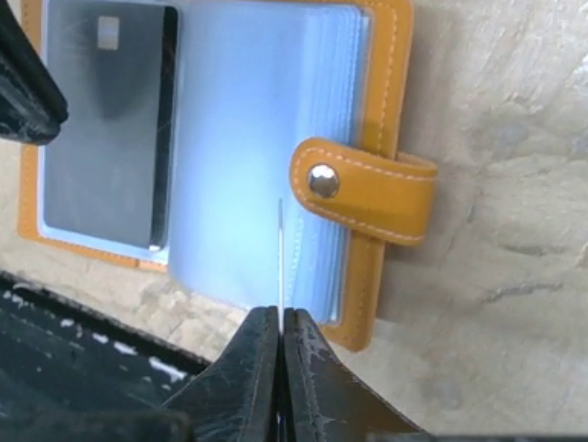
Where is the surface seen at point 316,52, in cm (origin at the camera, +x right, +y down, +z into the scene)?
(0.6, -4.7, 18.7)

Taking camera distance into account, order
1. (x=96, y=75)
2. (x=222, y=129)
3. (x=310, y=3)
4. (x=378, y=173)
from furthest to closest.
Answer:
(x=96, y=75)
(x=222, y=129)
(x=310, y=3)
(x=378, y=173)

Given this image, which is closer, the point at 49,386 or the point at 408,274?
the point at 408,274

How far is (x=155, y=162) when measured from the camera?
8.98 inches

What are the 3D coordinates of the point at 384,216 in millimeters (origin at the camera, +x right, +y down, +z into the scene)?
(23, -1, 172)

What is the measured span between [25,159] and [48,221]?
0.027 m

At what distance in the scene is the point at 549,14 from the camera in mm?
173

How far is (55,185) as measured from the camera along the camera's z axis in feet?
0.834

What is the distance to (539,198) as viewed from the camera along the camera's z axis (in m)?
0.183

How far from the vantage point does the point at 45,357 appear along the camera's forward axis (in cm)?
30.0

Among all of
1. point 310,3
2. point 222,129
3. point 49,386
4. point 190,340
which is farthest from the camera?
point 49,386

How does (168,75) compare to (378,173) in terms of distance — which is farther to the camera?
(168,75)

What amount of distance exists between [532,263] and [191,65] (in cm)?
12.2

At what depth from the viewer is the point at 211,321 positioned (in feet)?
0.825

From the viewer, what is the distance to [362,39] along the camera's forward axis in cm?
18.3

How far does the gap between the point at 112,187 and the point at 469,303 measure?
0.130 metres

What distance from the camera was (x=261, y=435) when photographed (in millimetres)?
78

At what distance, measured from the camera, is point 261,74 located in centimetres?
20.0

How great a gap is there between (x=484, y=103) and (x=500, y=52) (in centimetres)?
1.4

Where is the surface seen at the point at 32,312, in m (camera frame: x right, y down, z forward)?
(-0.118, 0.041, 0.300)

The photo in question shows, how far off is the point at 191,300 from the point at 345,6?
12.6 centimetres

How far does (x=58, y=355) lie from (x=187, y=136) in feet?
0.442

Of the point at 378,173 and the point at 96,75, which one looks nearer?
the point at 378,173
